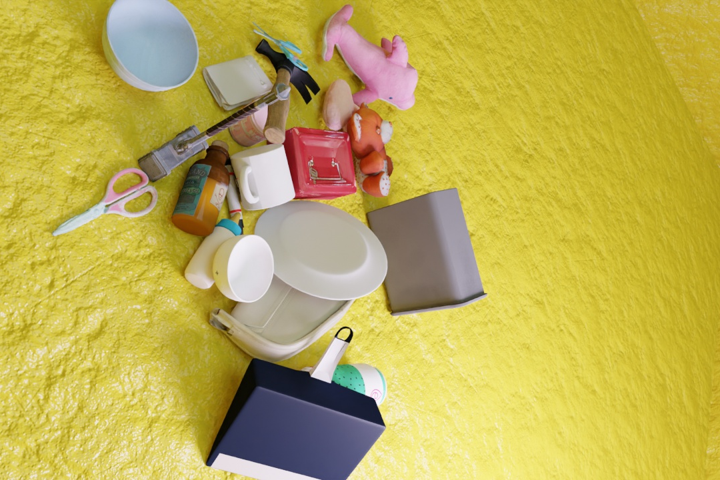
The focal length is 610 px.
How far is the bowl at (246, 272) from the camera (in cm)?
95.4
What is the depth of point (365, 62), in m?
1.214
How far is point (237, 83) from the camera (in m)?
1.069
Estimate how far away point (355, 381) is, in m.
1.040
